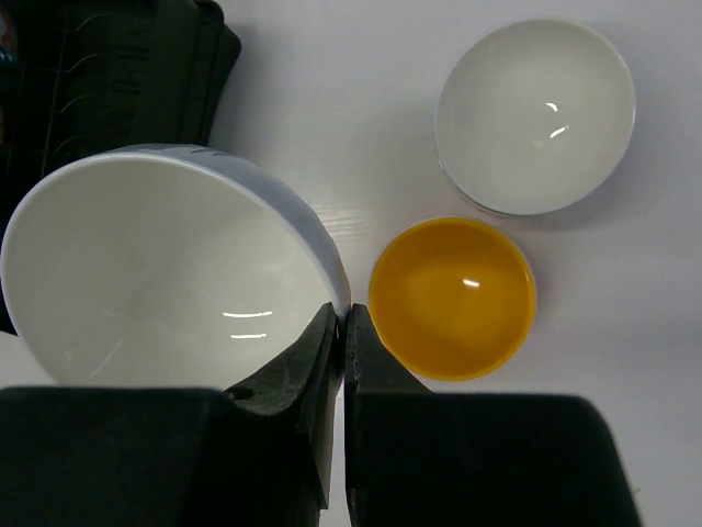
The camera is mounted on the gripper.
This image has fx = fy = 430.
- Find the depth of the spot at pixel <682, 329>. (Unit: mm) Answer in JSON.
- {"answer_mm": 324}
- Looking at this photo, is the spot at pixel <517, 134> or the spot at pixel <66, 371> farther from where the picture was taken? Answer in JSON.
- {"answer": "spot at pixel <517, 134>"}
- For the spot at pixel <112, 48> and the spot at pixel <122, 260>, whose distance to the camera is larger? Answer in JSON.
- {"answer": "spot at pixel <112, 48>"}
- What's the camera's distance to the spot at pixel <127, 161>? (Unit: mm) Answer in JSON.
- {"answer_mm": 137}
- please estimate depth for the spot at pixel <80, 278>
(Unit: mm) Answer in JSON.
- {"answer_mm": 158}
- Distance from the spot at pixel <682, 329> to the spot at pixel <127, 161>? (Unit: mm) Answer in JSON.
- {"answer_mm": 380}
